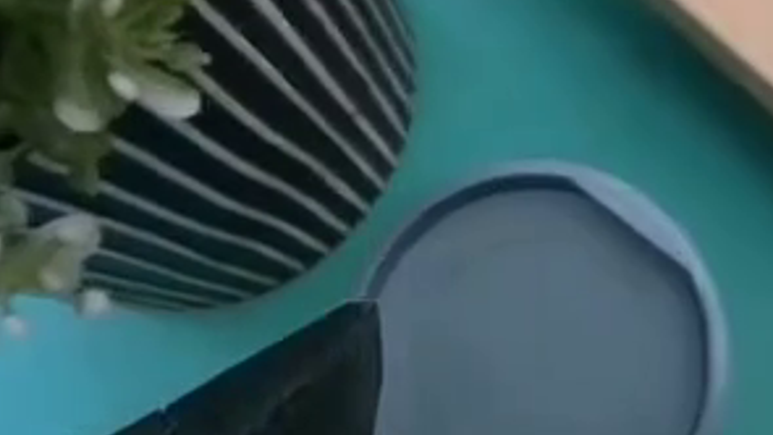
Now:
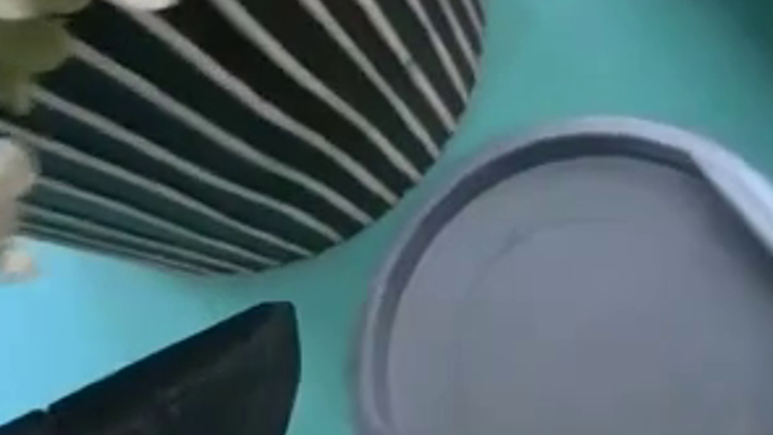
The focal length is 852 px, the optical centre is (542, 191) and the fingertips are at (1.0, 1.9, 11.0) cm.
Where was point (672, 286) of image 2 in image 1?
[582, 287]
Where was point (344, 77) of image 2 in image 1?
[305, 134]
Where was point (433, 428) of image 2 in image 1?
[413, 420]
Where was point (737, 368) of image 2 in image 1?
[637, 348]
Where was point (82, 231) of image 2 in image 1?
[101, 283]
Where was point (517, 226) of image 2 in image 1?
[460, 255]
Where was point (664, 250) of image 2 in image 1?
[572, 257]
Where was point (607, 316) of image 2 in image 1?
[534, 314]
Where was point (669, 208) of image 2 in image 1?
[580, 228]
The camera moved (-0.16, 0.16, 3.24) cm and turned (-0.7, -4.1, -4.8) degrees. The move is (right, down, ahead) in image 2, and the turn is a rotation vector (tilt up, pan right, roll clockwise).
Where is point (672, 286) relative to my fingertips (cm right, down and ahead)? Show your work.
Match in image 1: (582, 287)
Lens distortion: small
Corrected for the turn = (582, 287) rotated by (0.7, 4.1, 4.8) degrees = (635, 283)
Shift in x = 635 − 672 = -37 px
Pixels from centre = 635 − 542 = 93 px
Depth = (focal length × move right − pixels from centre × move ahead) / shift = (852 × (-0.16) − 93 × 3.24) / (-37) = (-136.32 − 301.32) / (-37) = -437.64 / (-37) = 11.8 cm
Right of the camera = (x − centre x) × depth / focal length = (672 − 542) × 11.8 / 852 = 1.8 cm
Down from the camera = (y − centre y) × depth / focal length = (286 − 191) × 11.8 / 852 = 1.3 cm
Offset = (right, down, depth) − fingertips = (1.8, 1.3, 11.8) − (1.0, 1.9, 11.0) = (0.8, -0.6, 0.8) cm
Between the fingers? maybe
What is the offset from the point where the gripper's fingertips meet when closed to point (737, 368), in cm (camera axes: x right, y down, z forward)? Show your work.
Match in image 1: (637, 348)
Lens distortion: small
Corrected for the turn = (637, 348) rotated by (0.7, 4.1, 4.8) degrees = (686, 349)
Shift in x = 686 − 737 = -51 px
Pixels from centre = 686 − 542 = 144 px
Depth = (focal length × move right − pixels from centre × move ahead) / shift = (852 × (-0.16) − 144 × 3.24) / (-51) = (-136.32 − 466.56) / (-51) = -602.88 / (-51) = 11.8 cm
Right of the camera = (x − centre x) × depth / focal length = (737 − 542) × 11.8 / 852 = 2.7 cm
Down from the camera = (y − centre y) × depth / focal length = (368 − 191) × 11.8 / 852 = 2.5 cm
Offset = (right, down, depth) − fingertips = (2.7, 2.5, 11.8) − (1.0, 1.9, 11.0) = (1.7, 0.6, 0.8) cm
Between the fingers? maybe
